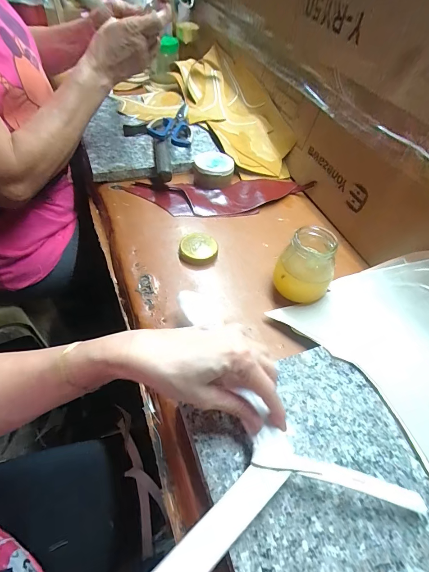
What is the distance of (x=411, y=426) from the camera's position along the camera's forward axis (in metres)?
0.305

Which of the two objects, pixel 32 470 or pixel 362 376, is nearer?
pixel 362 376

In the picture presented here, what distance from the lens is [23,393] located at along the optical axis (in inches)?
10.13

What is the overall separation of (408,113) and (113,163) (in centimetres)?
43.3

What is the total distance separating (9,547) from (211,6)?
102.4cm

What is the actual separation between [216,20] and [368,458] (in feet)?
3.361

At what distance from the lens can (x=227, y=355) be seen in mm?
241

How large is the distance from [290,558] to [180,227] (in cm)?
40.1

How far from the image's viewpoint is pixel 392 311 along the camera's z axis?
36.6 centimetres

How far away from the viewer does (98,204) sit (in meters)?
0.531

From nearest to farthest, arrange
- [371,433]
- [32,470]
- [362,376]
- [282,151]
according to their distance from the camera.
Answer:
[371,433]
[362,376]
[32,470]
[282,151]

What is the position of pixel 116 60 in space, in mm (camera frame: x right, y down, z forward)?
(-135, -310, 432)

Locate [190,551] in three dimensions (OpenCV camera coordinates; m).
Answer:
(-0.018, 0.197, 0.234)

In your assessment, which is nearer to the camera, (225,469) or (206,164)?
(225,469)

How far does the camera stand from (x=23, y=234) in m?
0.520

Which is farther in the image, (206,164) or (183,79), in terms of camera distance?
(183,79)

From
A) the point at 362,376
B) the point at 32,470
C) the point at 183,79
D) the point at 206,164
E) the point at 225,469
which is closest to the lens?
the point at 225,469

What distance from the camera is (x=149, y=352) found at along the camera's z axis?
0.783ft

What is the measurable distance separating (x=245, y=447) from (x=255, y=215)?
0.357 metres

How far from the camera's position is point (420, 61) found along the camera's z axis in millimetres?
333

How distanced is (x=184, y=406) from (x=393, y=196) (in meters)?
0.358

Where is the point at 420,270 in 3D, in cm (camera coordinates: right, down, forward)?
(24.2, -1.8, 36.9)

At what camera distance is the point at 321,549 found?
241mm
